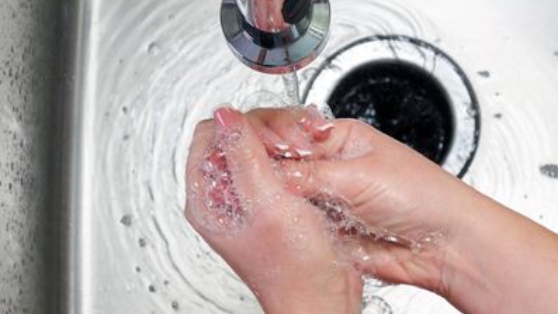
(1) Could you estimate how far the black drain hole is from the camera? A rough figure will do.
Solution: about 36in
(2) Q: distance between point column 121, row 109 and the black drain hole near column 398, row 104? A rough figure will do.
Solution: about 7in
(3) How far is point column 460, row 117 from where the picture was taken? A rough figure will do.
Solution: about 36in
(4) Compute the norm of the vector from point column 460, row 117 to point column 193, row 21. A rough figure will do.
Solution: about 8in
